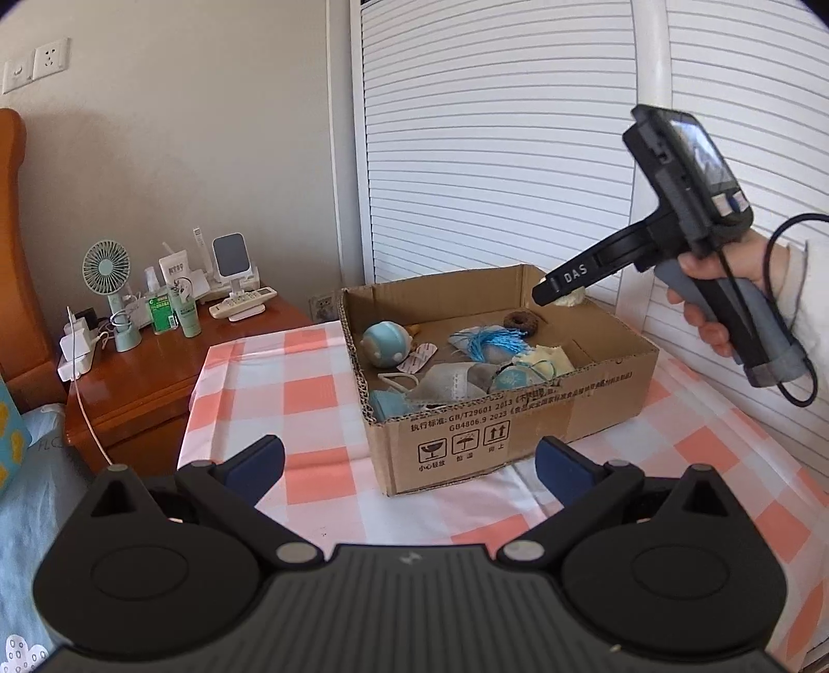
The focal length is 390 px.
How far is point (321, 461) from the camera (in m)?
0.311
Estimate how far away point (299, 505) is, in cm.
27.1
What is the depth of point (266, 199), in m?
0.884
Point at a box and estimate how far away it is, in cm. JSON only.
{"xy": [465, 440], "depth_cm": 26.3}
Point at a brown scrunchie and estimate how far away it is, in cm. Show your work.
Pixel: (525, 319)
Endpoints: (506, 315), (538, 328)
Span in pixels = sqrt((538 - 506)^2 + (328 - 315)^2) = 35 px
Physical span: about 4.2 cm
Distance from the camera = focal length * physical span / span in pixels = 390 * 4.2 / 35 = 46.8 cm
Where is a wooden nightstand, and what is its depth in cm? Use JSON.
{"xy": [136, 393], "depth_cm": 48.4}
